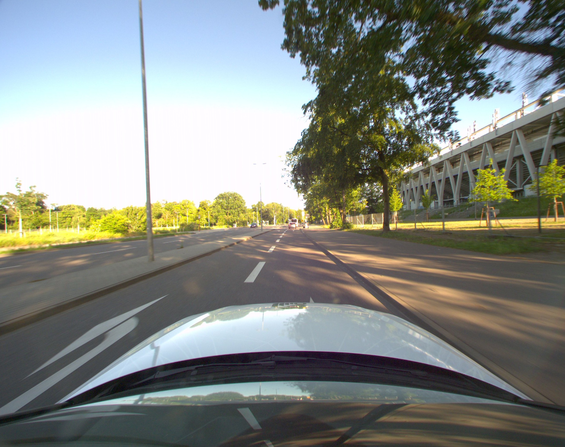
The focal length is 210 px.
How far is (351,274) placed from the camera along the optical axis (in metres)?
6.21

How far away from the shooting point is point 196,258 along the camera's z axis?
9210 millimetres

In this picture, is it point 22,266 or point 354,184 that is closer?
point 22,266

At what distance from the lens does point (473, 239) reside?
10.2 m

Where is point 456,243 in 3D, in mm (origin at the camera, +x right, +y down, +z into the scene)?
(7544, 935, 9358)

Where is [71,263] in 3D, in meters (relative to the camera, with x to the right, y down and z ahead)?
(-8.68, 1.65, 8.53)

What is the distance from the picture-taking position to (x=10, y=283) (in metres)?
5.69

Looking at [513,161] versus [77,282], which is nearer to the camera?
[77,282]

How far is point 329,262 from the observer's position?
807cm

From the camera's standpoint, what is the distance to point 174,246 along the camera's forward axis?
1422 centimetres

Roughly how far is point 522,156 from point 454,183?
16.4m

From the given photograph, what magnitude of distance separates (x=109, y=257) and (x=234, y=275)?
308 inches

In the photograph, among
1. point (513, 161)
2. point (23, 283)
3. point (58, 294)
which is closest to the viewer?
point (58, 294)

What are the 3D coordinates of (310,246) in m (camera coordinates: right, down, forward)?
(1.52, 1.51, 13.36)

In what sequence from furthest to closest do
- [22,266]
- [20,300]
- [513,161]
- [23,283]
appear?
[513,161], [22,266], [23,283], [20,300]

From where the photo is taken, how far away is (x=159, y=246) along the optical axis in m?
14.8

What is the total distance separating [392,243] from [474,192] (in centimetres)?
1552

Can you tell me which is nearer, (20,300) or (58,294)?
(20,300)

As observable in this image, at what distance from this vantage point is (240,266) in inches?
297

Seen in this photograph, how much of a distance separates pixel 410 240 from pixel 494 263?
21.6 feet

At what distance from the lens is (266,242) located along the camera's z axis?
16.2m

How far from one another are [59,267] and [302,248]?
10624mm

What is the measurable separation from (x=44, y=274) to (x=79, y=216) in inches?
2842
